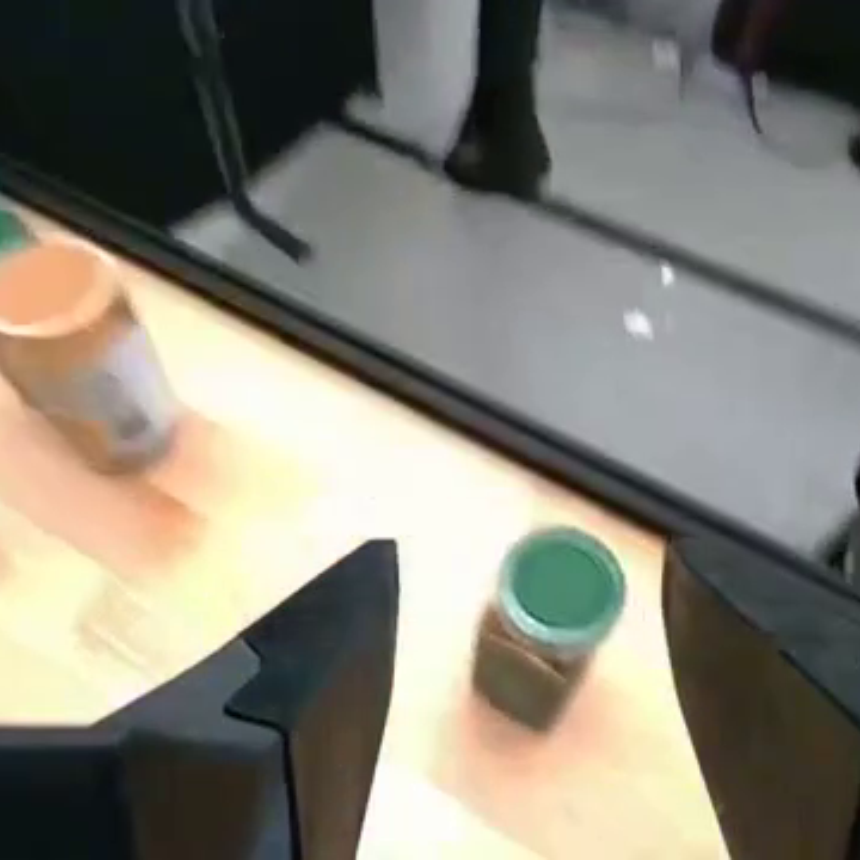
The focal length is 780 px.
State the lateral offset of the green-lidded jar at (545,627) with respect to the gripper tips. Give it in mm.
Right: 19 mm
Report the distance the green-lidded jar at (545,627) lies ahead of the fingertips along the gripper's heading. Give it in mm.
123 mm
In this camera frame, is the green-lidded jar at (545,627) above or below where the gripper is pointing, i.e. should it move up or down?
Down
